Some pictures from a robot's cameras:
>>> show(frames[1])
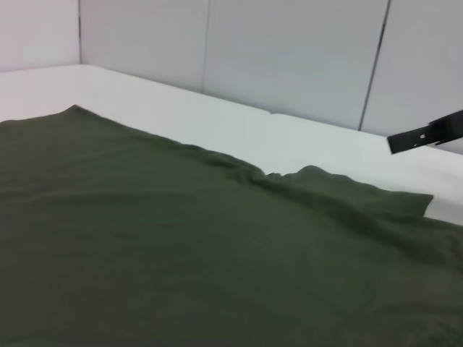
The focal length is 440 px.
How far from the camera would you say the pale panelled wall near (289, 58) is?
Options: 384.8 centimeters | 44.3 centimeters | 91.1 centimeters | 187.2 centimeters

91.1 centimeters

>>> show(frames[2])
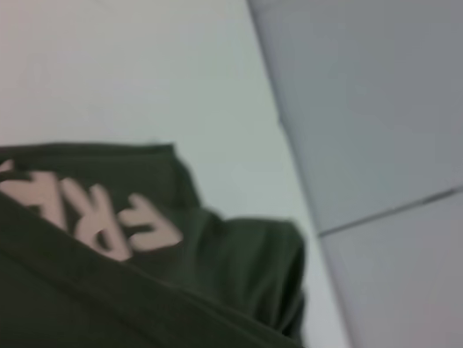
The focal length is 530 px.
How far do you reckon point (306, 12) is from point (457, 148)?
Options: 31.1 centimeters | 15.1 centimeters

31.1 centimeters

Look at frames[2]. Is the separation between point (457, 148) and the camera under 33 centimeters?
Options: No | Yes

No

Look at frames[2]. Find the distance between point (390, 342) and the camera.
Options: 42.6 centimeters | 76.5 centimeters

76.5 centimeters

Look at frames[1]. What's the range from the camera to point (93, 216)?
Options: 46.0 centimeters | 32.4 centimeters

46.0 centimeters

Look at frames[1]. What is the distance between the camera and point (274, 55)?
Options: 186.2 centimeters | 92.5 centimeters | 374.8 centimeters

92.5 centimeters

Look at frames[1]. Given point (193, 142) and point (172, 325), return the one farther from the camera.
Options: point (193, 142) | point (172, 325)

point (193, 142)

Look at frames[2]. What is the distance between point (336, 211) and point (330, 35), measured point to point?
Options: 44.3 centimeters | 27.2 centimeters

27.2 centimeters

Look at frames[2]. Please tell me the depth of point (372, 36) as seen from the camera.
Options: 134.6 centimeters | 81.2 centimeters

81.2 centimeters

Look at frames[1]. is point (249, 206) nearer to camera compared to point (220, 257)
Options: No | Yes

No

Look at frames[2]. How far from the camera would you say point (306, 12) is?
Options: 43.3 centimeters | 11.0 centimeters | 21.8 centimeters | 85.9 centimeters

85.9 centimeters

